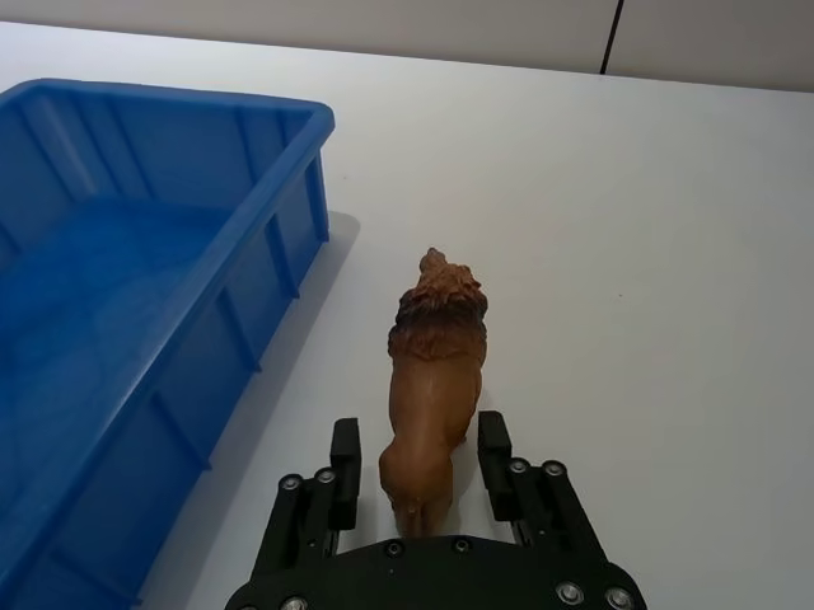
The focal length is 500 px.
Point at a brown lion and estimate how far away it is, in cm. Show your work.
Pixel: (433, 361)
Endpoints: (389, 390), (478, 397)
Apparent size = √((478 - 389)² + (397 - 390)²) = 89 px
Physical size ≈ 2.9 cm
Depth = focal length · physical size / apparent size = 500 · 2.9 / 89 = 16.3 cm
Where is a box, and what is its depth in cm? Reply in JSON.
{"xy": [191, 112], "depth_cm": 26.0}
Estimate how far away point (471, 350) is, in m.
0.164
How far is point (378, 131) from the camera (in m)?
0.385
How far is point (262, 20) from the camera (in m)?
0.495
